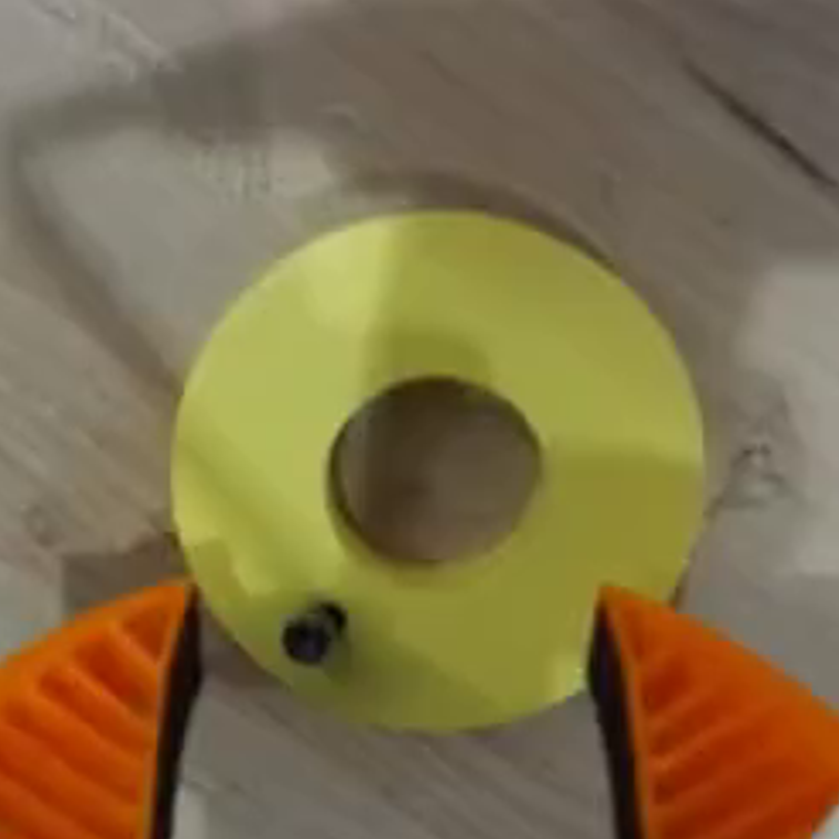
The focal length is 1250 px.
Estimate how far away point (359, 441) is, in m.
0.221
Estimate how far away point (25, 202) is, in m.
0.213
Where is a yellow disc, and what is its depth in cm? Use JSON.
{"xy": [428, 295], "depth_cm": 20.0}
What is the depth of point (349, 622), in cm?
21.7
